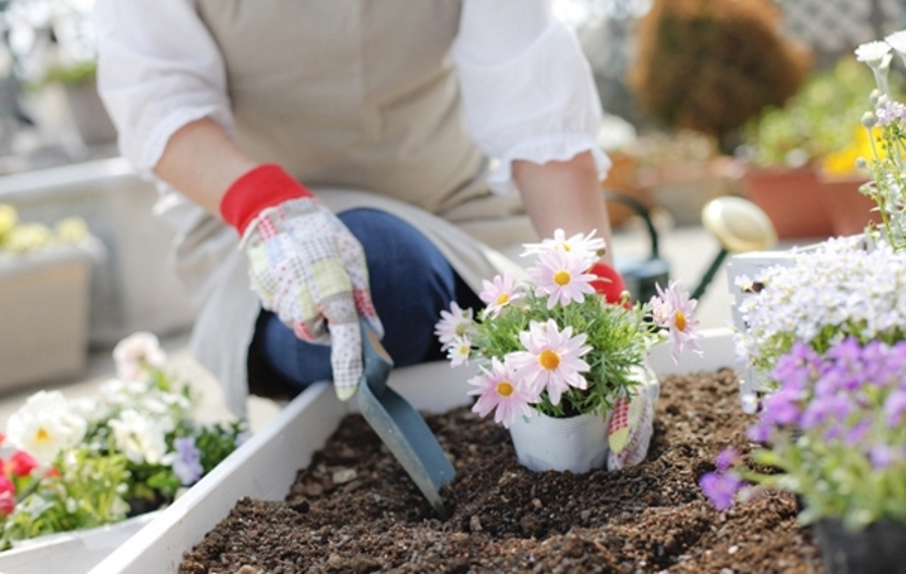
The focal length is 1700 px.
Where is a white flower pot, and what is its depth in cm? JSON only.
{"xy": [560, 442], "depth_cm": 139.0}
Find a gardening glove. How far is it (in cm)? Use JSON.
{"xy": [304, 267], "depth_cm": 149.6}
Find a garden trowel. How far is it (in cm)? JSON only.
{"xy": [402, 424], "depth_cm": 149.0}
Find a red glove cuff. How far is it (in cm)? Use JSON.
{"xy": [258, 194], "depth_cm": 153.8}
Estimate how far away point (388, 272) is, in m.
1.655
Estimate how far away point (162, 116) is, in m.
1.639
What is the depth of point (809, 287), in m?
1.132
